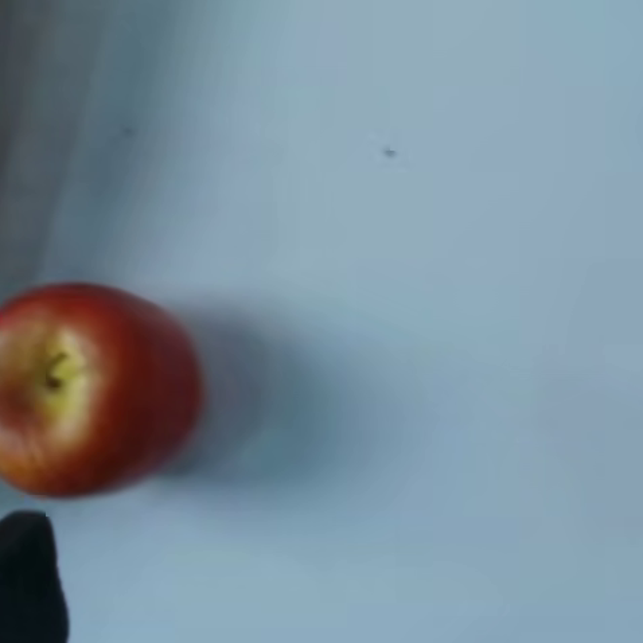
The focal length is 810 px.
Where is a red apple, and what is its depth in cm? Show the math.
Position in the image: (78, 389)
Opposite edges: (82, 284), (82, 495)
Apparent span = 495 − 284 = 211 px
Physical span ≈ 7.3 cm
Distance from the camera = focal length × physical span ÷ apparent span = 810 × 7.3 ÷ 211 = 28.0 cm
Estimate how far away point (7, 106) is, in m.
0.354
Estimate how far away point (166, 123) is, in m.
0.343
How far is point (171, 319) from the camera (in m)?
0.319
